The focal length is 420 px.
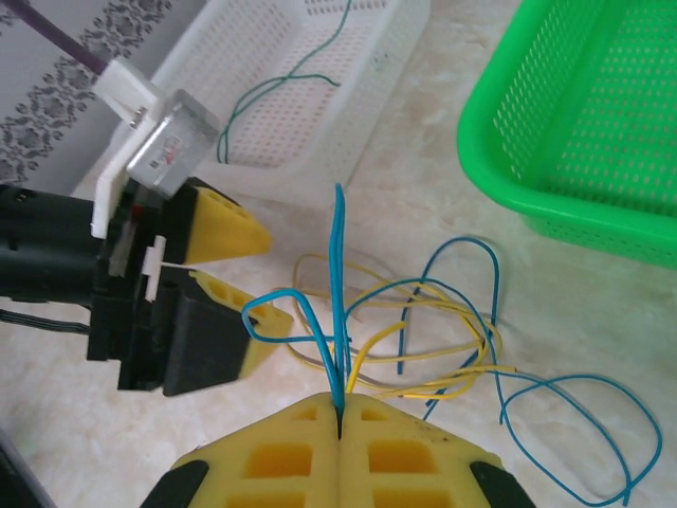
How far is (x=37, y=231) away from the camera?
0.20 m

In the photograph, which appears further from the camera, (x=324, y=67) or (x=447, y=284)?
(x=324, y=67)

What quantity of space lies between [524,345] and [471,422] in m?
0.06

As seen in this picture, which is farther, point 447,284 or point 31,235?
point 447,284

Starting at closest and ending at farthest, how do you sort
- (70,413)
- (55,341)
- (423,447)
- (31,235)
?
(423,447), (31,235), (70,413), (55,341)

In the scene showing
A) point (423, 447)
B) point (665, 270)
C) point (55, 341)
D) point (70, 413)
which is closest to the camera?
point (423, 447)

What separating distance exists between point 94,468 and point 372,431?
41.0cm

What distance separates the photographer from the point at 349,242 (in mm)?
380

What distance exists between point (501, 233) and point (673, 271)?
11.1 cm

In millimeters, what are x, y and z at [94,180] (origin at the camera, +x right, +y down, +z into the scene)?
(-365, -117, 616)

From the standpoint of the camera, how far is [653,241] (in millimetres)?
195

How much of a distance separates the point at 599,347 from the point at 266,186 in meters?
0.25

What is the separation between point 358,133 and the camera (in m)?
0.39

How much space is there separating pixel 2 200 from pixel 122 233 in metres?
0.06

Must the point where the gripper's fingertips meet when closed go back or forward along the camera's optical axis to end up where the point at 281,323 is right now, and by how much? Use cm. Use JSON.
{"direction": "forward", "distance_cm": 12.1}

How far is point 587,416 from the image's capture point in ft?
0.82

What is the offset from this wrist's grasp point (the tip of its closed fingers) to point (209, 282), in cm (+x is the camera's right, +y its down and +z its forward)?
(-6.2, -2.4, 10.5)

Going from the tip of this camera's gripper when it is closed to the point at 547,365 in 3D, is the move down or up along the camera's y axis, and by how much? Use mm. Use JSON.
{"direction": "down", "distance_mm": 35}

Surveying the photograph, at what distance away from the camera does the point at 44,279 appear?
0.20 m

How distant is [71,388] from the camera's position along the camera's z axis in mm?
432

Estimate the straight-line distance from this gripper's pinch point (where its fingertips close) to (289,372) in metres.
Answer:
0.26

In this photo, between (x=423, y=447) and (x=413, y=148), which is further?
(x=413, y=148)

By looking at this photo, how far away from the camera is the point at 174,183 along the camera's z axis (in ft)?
0.63

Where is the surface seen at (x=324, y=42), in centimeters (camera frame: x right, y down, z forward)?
(-1.8, -27.4, 52.5)

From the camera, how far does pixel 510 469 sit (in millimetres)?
254

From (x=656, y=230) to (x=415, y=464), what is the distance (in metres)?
0.19

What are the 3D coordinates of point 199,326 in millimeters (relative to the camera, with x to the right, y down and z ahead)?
(-61, 30, 182)
